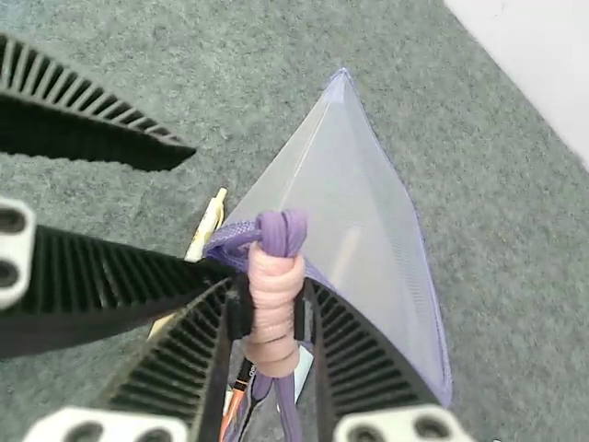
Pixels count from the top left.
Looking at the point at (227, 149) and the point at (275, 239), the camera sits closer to the point at (275, 239).
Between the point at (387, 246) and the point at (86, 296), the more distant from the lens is the point at (387, 246).
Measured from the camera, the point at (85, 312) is 8 cm away.
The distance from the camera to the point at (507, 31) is 41 cm.
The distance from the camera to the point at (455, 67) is 42 cm.
